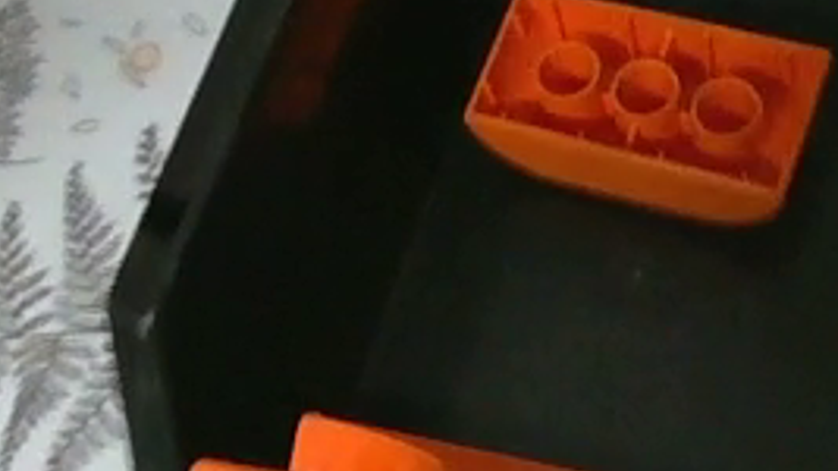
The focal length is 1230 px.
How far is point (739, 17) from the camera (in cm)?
25.7
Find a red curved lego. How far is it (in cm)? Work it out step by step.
Pixel: (648, 108)
Opposite edges: (483, 73), (805, 143)
Size in pixels = √((805 - 483)² + (143 - 73)²) = 330 px
True size ≈ 6.3 cm
Depth = focal length × true size / size in pixels = 1230 × 6.3 / 330 = 23.5 cm
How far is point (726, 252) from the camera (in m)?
0.24
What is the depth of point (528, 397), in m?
0.24
